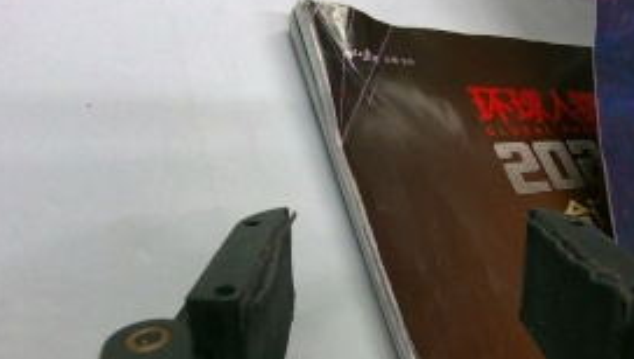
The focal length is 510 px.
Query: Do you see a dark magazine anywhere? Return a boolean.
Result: True
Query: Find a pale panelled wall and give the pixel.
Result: I don't see the pale panelled wall anywhere in the frame.
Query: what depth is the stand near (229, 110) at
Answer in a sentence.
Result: The camera can't see the stand from here.
